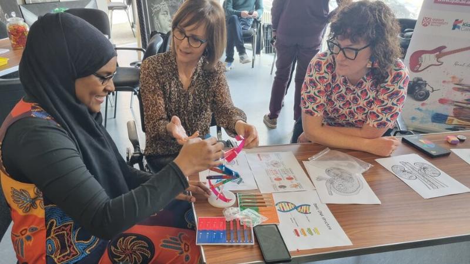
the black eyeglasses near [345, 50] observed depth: 1.36 m
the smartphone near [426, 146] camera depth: 1.42 m
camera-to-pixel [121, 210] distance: 0.94 m
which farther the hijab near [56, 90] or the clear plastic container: the clear plastic container
